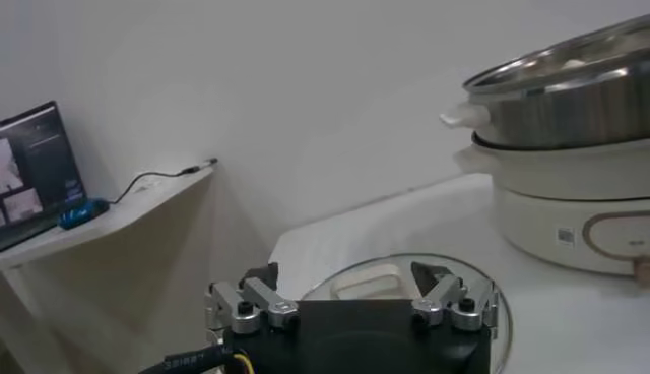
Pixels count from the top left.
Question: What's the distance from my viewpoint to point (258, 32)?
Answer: Around 0.683 m.

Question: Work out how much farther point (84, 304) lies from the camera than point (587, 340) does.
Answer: Something like 0.636 m.

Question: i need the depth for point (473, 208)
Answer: About 0.581 m from the camera.

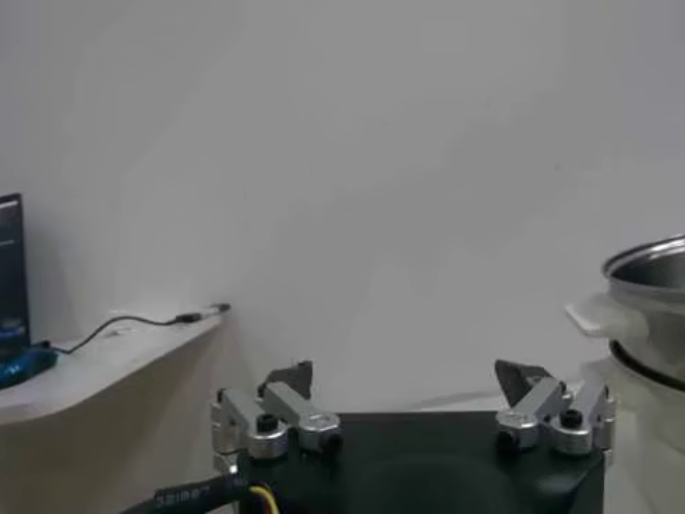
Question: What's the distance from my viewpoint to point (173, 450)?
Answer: Around 0.797 m.

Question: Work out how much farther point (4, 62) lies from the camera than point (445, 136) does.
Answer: Something like 0.119 m.

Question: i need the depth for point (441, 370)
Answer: About 0.701 m from the camera.

